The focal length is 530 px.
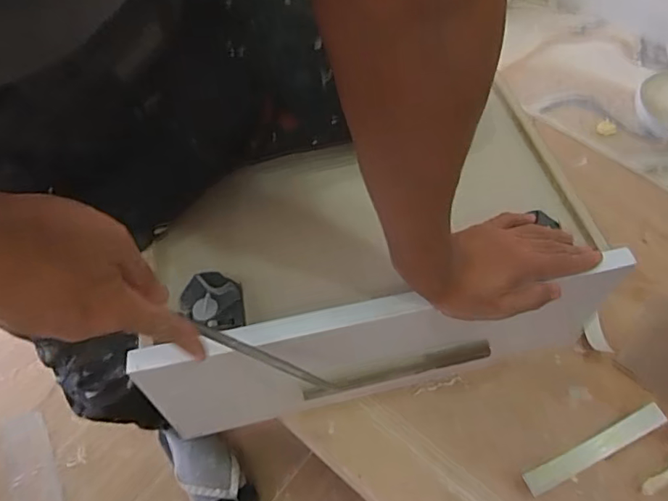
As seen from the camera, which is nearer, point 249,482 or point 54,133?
point 54,133

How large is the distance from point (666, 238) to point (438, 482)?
1.540 ft

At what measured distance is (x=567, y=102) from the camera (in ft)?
3.178

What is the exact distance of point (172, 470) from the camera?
1.059 m

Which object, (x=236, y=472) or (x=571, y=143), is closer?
(x=571, y=143)

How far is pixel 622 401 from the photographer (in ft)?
1.910

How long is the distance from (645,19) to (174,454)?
49.79 inches

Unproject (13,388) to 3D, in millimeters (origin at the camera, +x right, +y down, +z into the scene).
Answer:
(-650, 280, 1144)

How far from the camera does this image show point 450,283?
425 millimetres

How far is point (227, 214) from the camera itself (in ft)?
1.837

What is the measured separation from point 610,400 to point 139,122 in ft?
1.880

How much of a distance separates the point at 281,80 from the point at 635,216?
562mm

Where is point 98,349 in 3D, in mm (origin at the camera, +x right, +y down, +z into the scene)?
(-266, 111, 628)

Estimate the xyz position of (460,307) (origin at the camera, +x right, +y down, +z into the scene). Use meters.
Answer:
(0.104, 0.046, 0.427)

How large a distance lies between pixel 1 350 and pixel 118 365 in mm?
710

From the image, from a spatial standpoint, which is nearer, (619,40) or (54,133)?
(54,133)

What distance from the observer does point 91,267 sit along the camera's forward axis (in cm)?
30.4

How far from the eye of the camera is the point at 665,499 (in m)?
0.526

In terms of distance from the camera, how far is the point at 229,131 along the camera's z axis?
1.652 feet

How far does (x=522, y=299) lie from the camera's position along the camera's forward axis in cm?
43.5

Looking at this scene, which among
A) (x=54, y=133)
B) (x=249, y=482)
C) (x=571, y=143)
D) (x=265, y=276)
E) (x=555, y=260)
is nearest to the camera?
(x=54, y=133)

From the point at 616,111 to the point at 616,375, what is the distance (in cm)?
59.0

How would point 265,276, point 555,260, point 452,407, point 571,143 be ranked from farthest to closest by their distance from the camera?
point 571,143
point 452,407
point 265,276
point 555,260
